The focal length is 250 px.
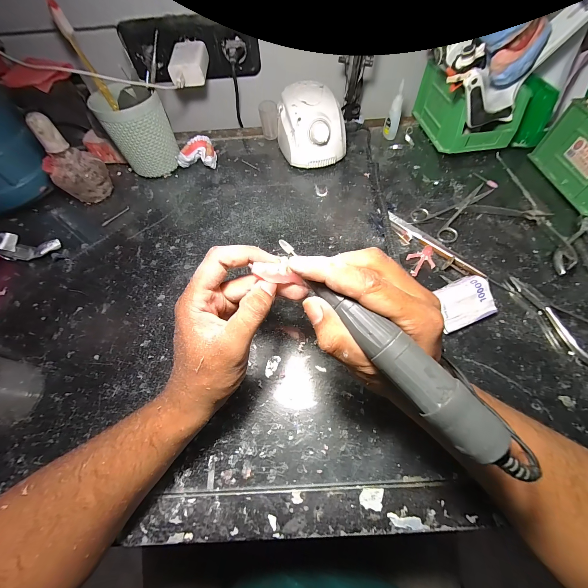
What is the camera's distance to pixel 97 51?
416mm

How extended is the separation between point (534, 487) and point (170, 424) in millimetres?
259

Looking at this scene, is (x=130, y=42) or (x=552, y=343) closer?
(x=552, y=343)

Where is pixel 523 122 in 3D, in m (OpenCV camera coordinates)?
(0.387, -0.288, 0.425)

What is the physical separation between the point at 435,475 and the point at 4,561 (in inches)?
12.50

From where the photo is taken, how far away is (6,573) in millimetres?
158

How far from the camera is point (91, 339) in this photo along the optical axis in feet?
1.00

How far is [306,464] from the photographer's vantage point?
0.24m

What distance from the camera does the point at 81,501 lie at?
0.571 feet

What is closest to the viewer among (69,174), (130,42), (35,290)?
(35,290)

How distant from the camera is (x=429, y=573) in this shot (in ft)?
1.08

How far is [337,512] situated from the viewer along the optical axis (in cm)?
21.8

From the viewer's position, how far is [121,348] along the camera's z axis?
0.29 m

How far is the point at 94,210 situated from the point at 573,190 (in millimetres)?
746

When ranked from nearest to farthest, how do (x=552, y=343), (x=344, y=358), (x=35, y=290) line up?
(x=344, y=358), (x=552, y=343), (x=35, y=290)

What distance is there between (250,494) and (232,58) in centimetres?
59.2

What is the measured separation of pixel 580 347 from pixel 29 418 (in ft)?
1.93

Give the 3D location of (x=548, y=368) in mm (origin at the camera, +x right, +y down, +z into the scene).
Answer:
(268, 79, 267)

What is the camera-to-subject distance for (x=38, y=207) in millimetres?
421

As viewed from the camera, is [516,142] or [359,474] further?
[516,142]

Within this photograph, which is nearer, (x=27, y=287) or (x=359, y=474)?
(x=359, y=474)

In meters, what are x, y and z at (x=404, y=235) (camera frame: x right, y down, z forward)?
(0.156, -0.083, 0.356)

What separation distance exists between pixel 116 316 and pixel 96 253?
11.8 cm
